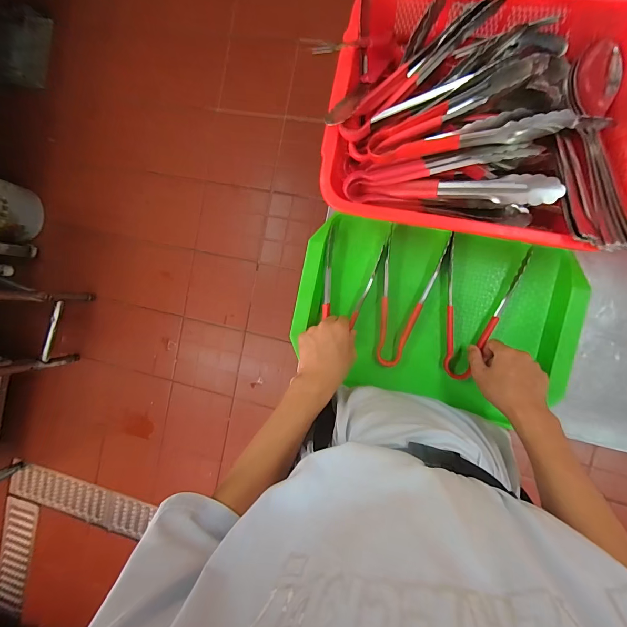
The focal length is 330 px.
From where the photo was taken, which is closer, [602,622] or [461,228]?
[602,622]

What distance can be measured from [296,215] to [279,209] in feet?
0.257

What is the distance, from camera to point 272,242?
4.574 feet

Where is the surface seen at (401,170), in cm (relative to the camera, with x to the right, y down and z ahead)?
(11.8, -19.3, 44.5)

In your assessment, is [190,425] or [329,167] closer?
[329,167]

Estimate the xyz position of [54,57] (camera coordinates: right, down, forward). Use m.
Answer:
(-0.985, -0.973, 1.260)

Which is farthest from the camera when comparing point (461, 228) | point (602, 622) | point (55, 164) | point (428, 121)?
point (55, 164)

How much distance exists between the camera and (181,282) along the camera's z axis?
56.61 inches

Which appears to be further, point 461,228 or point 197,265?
point 197,265

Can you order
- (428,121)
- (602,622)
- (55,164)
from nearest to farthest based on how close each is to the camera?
(602,622)
(428,121)
(55,164)

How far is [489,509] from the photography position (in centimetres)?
29.1

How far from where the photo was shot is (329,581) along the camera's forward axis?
228 mm

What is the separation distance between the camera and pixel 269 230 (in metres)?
1.382

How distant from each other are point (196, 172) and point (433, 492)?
4.808 feet

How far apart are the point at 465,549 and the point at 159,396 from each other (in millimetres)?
1503

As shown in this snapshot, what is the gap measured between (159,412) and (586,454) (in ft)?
5.600

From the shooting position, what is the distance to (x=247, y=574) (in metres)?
0.249

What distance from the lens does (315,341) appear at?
0.471 m

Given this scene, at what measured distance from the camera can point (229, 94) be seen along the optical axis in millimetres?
1406

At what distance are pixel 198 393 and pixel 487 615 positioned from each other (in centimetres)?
142.1

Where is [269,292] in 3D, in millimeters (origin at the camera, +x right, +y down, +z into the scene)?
(-190, -91, 1419)

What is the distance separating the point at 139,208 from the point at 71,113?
1.393 feet

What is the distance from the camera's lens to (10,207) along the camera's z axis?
1388 millimetres
